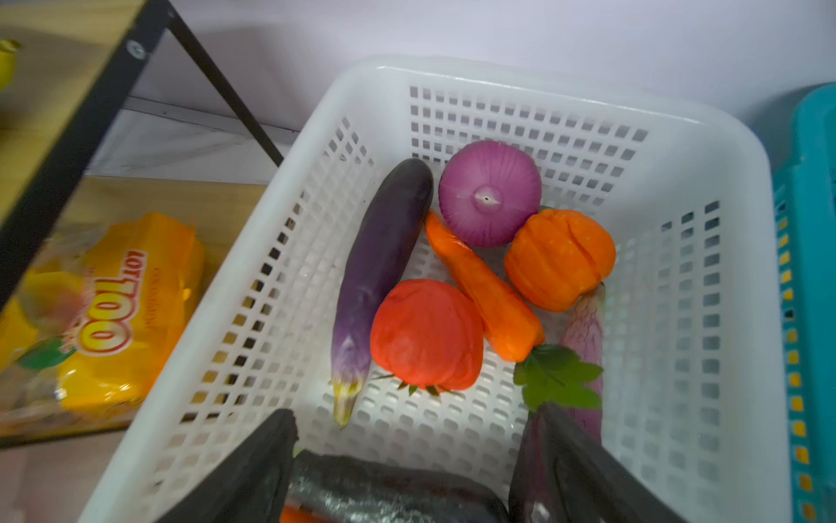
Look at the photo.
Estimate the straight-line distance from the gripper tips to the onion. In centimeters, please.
14.9 cm
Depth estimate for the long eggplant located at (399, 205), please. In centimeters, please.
23.3 cm
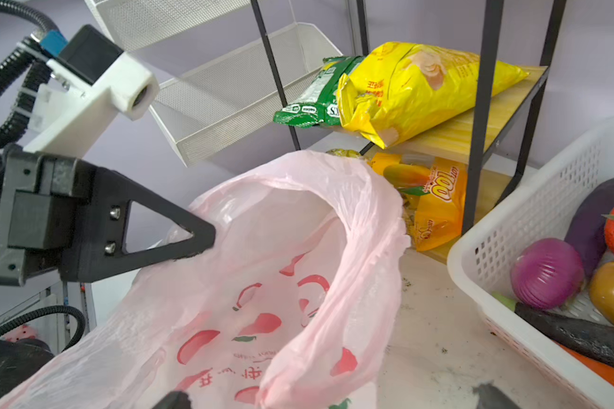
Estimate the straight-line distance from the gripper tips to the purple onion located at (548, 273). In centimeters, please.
32.9 cm
